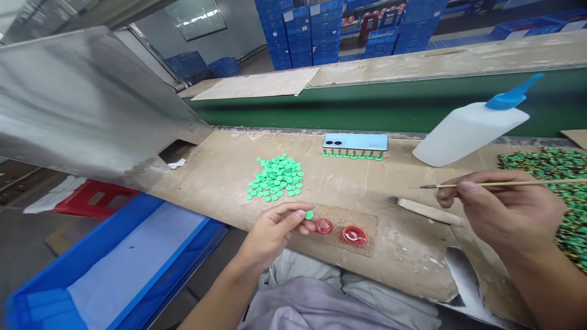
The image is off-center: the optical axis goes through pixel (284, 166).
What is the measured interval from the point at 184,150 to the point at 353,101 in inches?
28.83

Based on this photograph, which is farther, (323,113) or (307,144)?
(323,113)

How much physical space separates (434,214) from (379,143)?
0.770 ft

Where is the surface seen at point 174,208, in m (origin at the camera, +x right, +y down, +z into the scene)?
(-0.515, 0.263, 0.670)

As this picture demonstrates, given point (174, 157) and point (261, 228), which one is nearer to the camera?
point (261, 228)

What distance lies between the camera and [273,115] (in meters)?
0.62

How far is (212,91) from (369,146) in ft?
3.87

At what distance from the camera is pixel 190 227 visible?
2.034 ft

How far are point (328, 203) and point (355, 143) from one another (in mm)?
231

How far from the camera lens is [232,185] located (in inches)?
16.40

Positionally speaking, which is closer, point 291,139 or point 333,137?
point 333,137

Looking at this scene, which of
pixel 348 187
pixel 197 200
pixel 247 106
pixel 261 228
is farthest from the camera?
pixel 247 106

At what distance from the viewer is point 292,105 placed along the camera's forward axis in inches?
25.17

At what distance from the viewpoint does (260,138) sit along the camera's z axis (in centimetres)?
53.0

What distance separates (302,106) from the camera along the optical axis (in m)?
0.62

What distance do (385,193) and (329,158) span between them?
16.7cm

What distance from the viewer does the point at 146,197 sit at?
0.70 meters

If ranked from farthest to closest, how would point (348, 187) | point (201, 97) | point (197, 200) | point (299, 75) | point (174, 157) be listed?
point (201, 97), point (299, 75), point (174, 157), point (197, 200), point (348, 187)

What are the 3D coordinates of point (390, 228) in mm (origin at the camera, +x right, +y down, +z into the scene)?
(196, 152, 264)

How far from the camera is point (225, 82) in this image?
1103mm

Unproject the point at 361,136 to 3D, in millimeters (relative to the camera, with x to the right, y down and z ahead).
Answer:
(224, -113, 414)

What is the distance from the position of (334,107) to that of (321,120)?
10.7 centimetres

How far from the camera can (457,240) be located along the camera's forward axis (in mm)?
233
